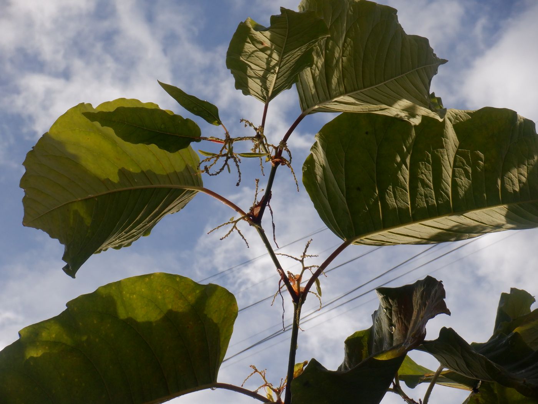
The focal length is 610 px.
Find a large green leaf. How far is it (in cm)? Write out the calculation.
Pixel: (101, 184)
Edges: (25, 192), (200, 176)
Span in pixels = √((200 − 25)² + (192 − 176)²) = 176 px
True span ≈ 17.0 cm
Depth = focal length × true span ÷ span in pixels = 610 × 17.0 ÷ 176 = 58.9 cm
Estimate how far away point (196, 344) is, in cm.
54.0
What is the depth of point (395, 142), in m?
0.540
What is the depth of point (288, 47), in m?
0.508
